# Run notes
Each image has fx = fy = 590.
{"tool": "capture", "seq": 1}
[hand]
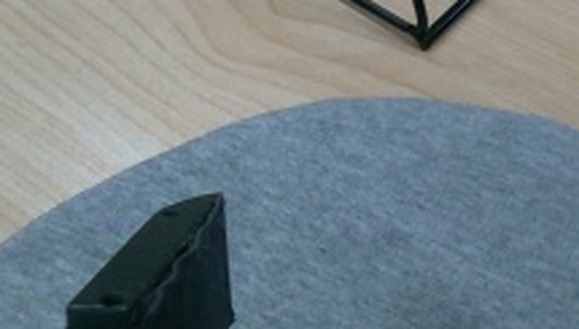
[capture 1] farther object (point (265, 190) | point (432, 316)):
Point (265, 190)
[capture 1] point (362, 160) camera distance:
15.8cm
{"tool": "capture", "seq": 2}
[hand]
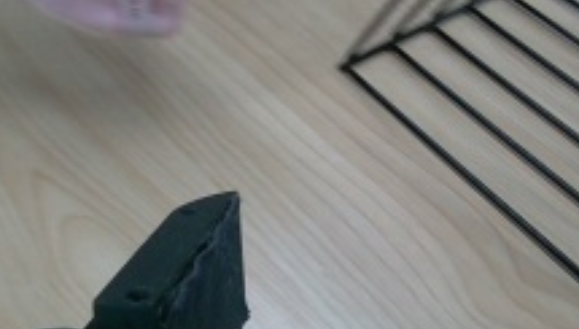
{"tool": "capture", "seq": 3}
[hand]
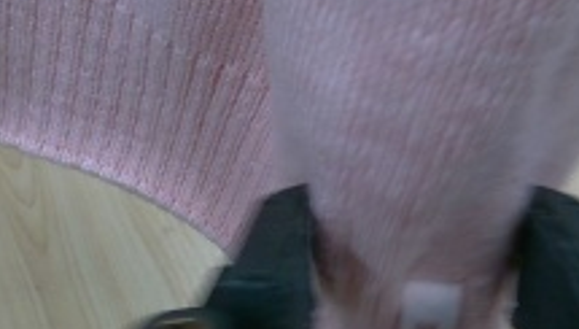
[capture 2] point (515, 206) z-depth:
25.1cm
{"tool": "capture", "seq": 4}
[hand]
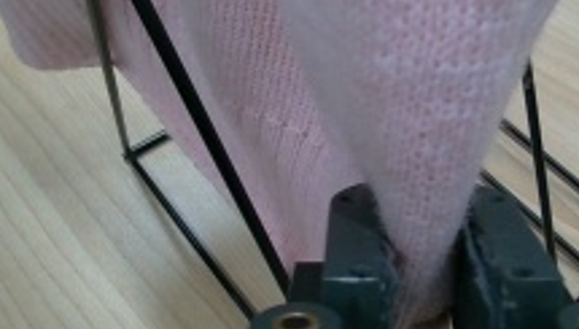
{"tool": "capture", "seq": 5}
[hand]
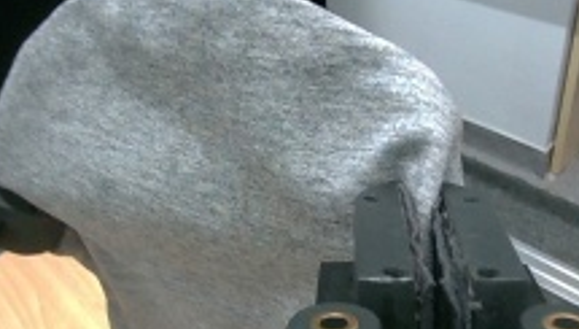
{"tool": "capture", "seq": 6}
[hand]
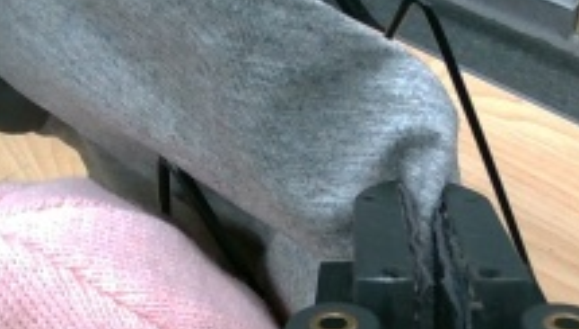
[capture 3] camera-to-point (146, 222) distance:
38.8cm
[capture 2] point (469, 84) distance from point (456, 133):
3.7cm
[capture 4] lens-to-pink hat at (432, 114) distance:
7.5cm
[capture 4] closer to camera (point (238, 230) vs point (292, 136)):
Point (292, 136)
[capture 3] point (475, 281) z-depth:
9.4cm
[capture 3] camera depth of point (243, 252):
8.3cm
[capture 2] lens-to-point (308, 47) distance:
32.0cm
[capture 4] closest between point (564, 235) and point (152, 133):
Point (564, 235)
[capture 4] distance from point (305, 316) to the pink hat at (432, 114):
3.0cm
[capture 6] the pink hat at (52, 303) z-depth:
11.2cm
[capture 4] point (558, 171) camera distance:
26.7cm
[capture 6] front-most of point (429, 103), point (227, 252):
Point (429, 103)
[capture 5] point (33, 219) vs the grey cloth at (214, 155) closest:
The grey cloth at (214, 155)
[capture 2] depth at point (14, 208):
25.5cm
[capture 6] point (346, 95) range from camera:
10.9cm
